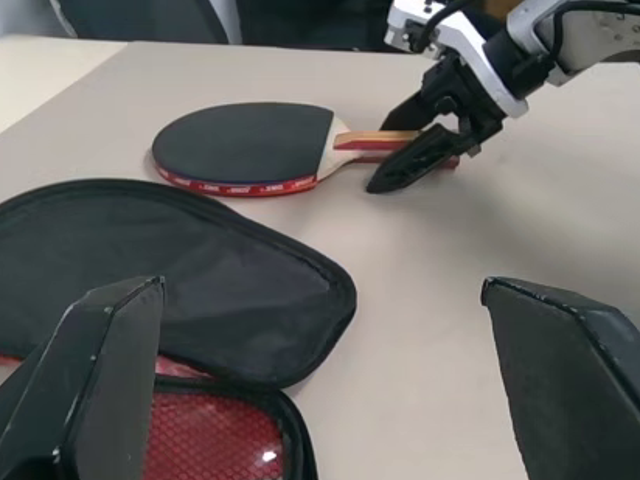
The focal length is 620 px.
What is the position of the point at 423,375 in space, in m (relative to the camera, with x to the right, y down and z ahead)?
(0.055, 0.072, 0.327)

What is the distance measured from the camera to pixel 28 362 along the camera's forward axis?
6.8 centimetres

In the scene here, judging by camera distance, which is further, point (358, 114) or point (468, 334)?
point (358, 114)

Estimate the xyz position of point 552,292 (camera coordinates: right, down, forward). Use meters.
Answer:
(0.034, 0.008, 0.091)

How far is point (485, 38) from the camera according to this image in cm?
43.3

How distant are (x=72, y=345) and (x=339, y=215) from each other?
0.388 m

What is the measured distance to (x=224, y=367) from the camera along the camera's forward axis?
300 millimetres

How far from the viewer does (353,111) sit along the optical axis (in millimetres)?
613

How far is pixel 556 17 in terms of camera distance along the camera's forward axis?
1.267 feet

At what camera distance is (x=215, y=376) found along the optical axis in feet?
0.963

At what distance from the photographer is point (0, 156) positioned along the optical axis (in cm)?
54.1

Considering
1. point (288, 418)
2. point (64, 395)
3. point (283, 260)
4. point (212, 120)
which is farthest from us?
point (212, 120)

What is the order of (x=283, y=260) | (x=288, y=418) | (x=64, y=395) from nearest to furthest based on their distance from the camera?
(x=64, y=395)
(x=288, y=418)
(x=283, y=260)

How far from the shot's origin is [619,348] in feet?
0.238

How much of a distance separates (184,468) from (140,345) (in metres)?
0.193

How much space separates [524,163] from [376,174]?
0.424ft

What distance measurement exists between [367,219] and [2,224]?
0.881 ft

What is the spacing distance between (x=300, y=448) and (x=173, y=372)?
7.6cm

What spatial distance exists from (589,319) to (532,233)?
0.371 metres

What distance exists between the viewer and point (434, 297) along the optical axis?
0.380 m

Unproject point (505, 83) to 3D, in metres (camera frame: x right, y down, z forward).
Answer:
(0.126, -0.107, 0.421)

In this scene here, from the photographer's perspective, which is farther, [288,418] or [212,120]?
[212,120]

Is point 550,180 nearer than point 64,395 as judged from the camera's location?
No
